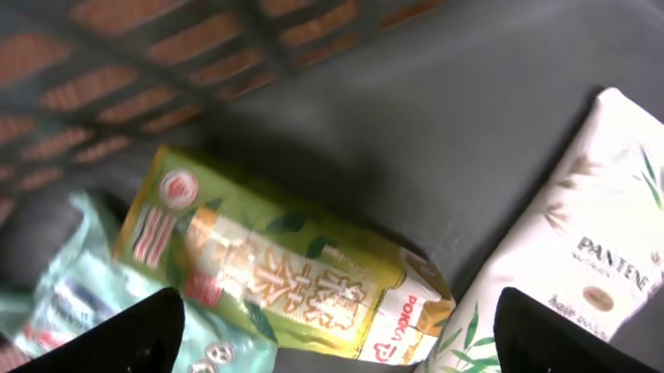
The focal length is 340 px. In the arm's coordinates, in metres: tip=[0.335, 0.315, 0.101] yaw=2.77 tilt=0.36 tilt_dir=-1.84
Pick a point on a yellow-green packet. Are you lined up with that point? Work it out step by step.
Yellow-green packet: at (301, 276)
Going straight down, the gripper lands at: (334, 264)
Offset right in the picture ≈ -0.012 m
Offset up in the picture ≈ -0.004 m
Picture right, in the arm's axes = (cos(yaw), sin(yaw)) = (cos(2.77), sin(2.77)) = (-0.932, 0.363)
Picture up, in the arm's axes = (-sin(yaw), cos(yaw)) = (-0.363, -0.932)
Move = offset right × picture right + offset up × picture up = -0.012 × (-0.932, 0.363) + (-0.004) × (-0.363, -0.932) = (0.013, -0.001) m
Goal = tip + move = (0.335, 0.315) + (0.013, -0.001) = (0.348, 0.314) m
Length of the move = √(0.013² + (-0.001)²) = 0.013 m
Lined up (within 0.02 m)? 0.013 < 0.02, so yes
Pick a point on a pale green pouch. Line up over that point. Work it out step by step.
Pale green pouch: at (88, 288)
Going straight down, the gripper lands at: (334, 264)
Offset right in the picture ≈ -0.114 m
Offset up in the picture ≈ -0.020 m
Picture right, in the arm's axes = (cos(yaw), sin(yaw)) = (cos(2.77), sin(2.77)) = (-0.932, 0.363)
Picture up, in the arm's axes = (-sin(yaw), cos(yaw)) = (-0.363, -0.932)
Move = offset right × picture right + offset up × picture up = -0.114 × (-0.932, 0.363) + (-0.020) × (-0.363, -0.932) = (0.114, -0.023) m
Goal = tip + move = (0.335, 0.315) + (0.114, -0.023) = (0.449, 0.292) m
Length of the move = √(0.114² + (-0.023)²) = 0.116 m
Already lined up (within 0.02 m)? 0.116 ≥ 0.02, so no
